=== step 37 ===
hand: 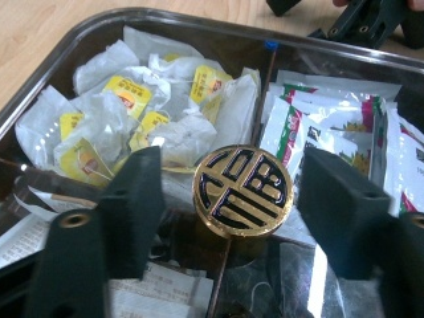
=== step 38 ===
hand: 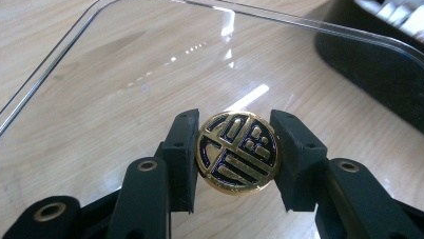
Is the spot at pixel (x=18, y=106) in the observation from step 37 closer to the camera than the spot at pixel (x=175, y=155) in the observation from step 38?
No
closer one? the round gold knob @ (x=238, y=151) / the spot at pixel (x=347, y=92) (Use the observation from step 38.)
round gold knob @ (x=238, y=151)
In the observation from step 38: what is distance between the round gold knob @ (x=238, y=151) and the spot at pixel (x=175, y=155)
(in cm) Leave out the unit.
2.7
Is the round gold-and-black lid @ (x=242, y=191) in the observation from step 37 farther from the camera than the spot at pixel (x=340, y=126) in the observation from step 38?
No
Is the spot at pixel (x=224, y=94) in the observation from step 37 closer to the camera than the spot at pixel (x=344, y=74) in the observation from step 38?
Yes
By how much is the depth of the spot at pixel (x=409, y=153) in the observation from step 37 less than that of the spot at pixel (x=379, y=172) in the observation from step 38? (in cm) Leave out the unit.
3.3
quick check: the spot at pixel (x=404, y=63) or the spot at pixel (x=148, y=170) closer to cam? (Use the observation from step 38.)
spot at pixel (x=148, y=170)
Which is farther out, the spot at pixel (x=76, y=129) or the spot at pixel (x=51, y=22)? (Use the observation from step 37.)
spot at pixel (x=51, y=22)
